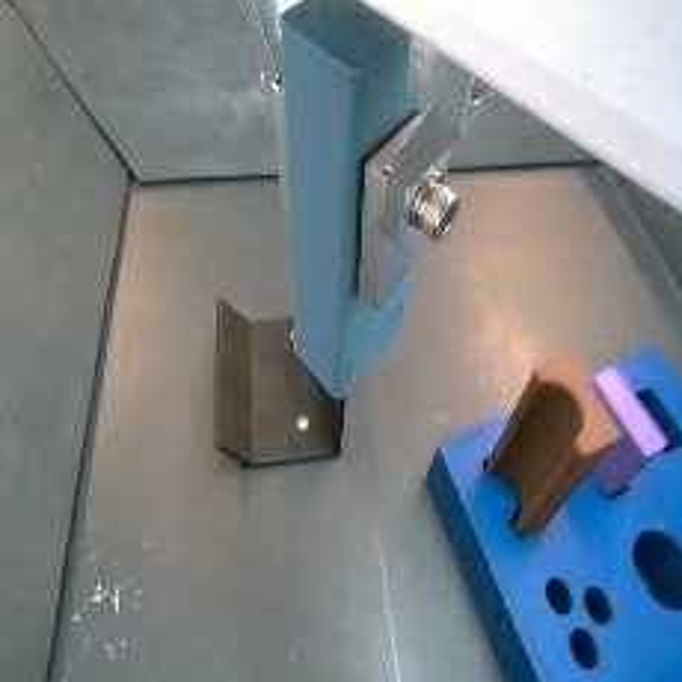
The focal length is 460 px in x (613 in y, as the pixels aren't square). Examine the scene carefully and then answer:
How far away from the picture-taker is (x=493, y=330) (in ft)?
1.631

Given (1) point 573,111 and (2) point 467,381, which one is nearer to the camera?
(1) point 573,111

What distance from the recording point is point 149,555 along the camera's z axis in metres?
0.367

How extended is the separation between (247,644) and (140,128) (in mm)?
460

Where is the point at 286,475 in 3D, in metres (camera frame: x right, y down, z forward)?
(-0.048, 0.089, 0.406)

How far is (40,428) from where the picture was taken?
369 mm

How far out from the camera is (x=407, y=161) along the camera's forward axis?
111 millimetres

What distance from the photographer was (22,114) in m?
0.467

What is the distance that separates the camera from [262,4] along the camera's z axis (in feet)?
0.385

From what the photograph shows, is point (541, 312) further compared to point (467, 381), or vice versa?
point (541, 312)

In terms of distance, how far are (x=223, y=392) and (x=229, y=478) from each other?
0.186 ft

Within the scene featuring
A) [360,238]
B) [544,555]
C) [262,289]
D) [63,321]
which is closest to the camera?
[360,238]

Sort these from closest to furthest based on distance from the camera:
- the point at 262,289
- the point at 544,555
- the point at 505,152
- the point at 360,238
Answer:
the point at 360,238 < the point at 544,555 < the point at 262,289 < the point at 505,152

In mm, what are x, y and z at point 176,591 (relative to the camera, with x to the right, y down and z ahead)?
(-128, 146, 356)

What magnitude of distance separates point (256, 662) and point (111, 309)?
30.4 cm

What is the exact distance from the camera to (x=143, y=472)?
0.399 meters

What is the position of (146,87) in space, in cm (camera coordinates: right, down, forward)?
(-23.8, -23.3, 55.0)

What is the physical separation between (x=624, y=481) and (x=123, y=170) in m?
0.581

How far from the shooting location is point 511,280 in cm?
53.2

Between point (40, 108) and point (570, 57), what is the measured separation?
1.923 ft

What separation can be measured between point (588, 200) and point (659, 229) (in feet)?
0.273

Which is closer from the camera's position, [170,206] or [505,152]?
[170,206]

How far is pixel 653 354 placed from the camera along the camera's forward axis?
43.2 cm
